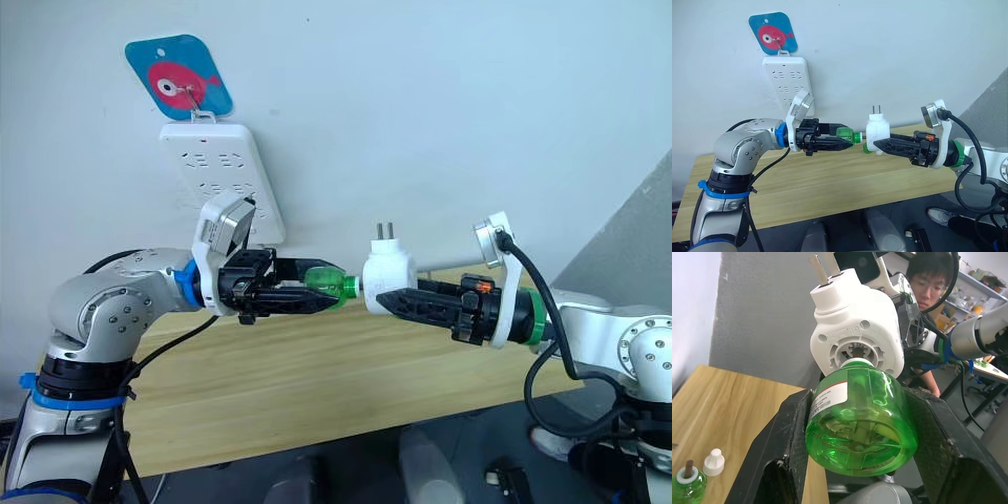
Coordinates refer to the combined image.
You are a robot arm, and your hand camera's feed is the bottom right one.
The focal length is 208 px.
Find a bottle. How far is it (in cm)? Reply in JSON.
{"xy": [858, 414], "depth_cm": 6.9}
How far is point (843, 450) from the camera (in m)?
0.082
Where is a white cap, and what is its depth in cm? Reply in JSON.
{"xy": [714, 461], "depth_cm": 27.7}
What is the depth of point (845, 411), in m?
0.070
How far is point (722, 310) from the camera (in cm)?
59.0
